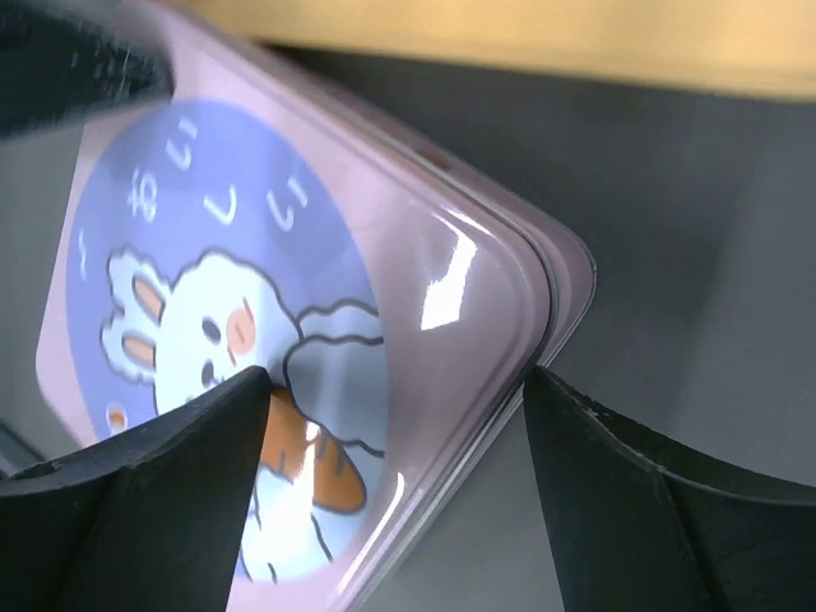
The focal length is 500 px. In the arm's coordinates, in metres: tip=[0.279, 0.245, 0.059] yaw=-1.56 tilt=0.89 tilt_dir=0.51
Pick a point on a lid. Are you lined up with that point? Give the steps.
Lid: pixel (245, 230)
Where the gripper would land if lowered vertically: (395, 378)
Offset right in the image ≈ -0.039 m
Offset up in the image ≈ 0.043 m
Image right, in the arm's axes = (cos(yaw), sin(yaw)) = (cos(-1.56), sin(-1.56)) = (0.011, -1.000)
Image up, in the arm's axes = (-sin(yaw), cos(yaw)) = (1.000, 0.011)
Move = offset right · image right + offset up · image up = -0.039 · (0.011, -1.000) + 0.043 · (1.000, 0.011) = (0.043, 0.039) m
Target = tip + move = (0.279, 0.245) + (0.043, 0.039) = (0.322, 0.284) m
Length of the move = √(0.043² + 0.039²) = 0.058 m
Lined up (within 0.02 m)? 0.058 ≥ 0.02, so no
